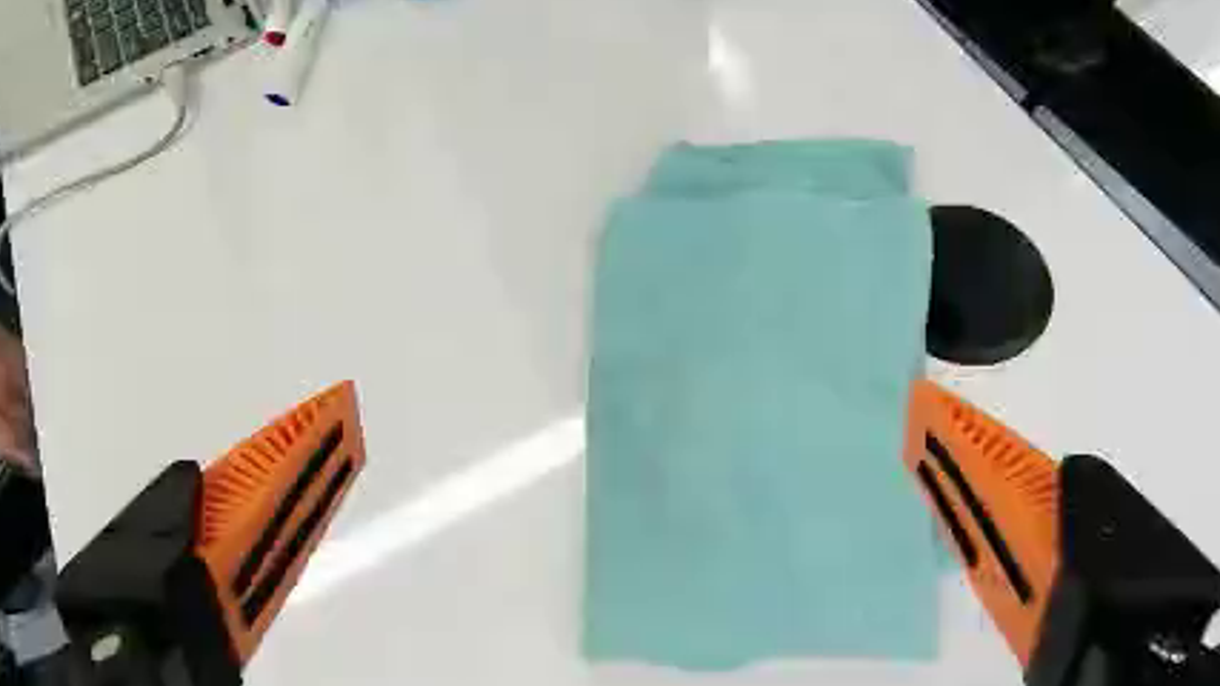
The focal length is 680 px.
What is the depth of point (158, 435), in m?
0.380
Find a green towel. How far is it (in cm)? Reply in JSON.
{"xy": [761, 278], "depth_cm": 35.5}
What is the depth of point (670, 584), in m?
0.310
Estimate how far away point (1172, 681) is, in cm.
9.7
